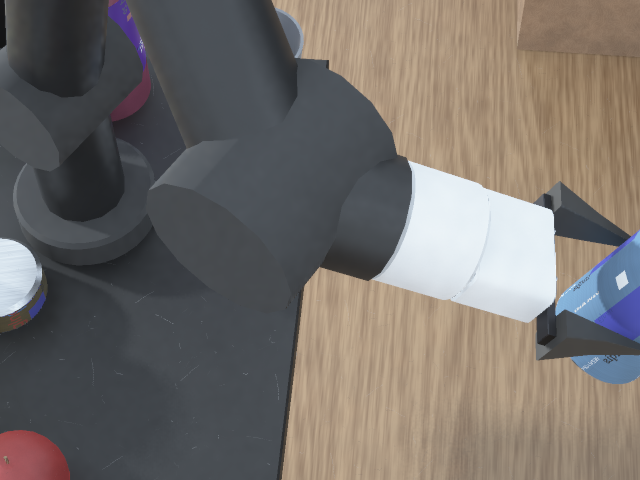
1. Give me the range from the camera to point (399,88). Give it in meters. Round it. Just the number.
2.2
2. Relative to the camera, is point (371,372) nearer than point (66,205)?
Nope.
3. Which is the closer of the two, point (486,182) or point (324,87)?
point (324,87)
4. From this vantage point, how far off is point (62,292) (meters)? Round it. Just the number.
1.2
